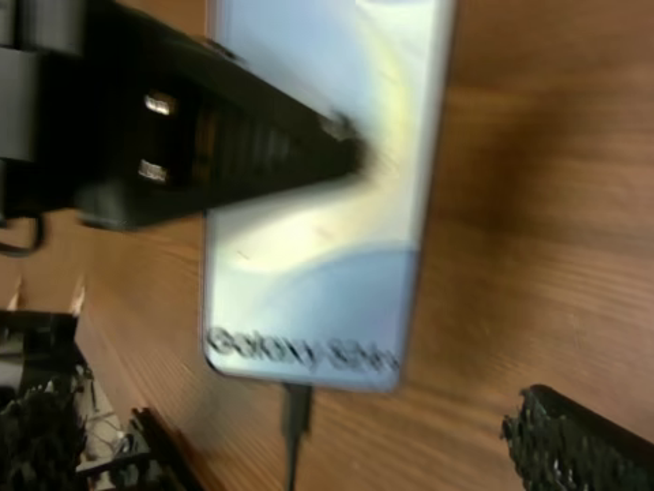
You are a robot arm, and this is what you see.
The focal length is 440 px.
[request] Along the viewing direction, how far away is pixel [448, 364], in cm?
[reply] approximately 24.4 cm
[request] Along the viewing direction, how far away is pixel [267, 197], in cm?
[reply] approximately 14.2 cm
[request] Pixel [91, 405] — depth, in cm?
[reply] approximately 305.2 cm
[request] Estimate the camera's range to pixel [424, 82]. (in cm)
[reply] approximately 13.8 cm
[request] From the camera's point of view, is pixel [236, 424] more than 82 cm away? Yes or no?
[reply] no
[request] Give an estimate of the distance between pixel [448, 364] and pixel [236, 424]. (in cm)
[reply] approximately 21.9 cm
